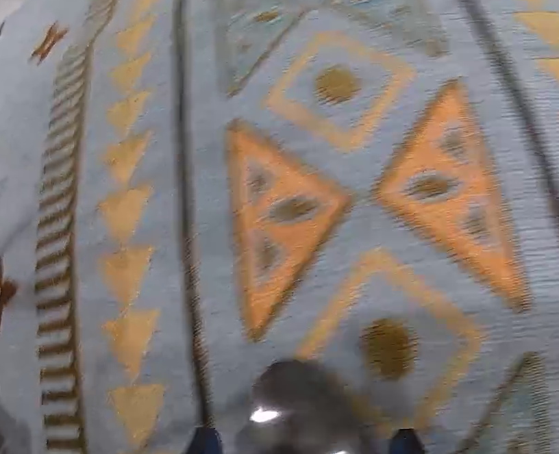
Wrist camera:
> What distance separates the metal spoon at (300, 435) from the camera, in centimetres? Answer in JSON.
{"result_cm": 11.2}
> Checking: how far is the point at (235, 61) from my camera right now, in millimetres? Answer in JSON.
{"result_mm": 177}
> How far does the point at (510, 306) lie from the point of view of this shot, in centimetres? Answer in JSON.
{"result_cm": 11.1}
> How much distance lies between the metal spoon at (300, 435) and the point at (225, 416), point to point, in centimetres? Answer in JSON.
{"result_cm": 3.0}
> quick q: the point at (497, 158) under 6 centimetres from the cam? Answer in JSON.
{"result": false}
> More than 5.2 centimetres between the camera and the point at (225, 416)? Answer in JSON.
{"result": true}
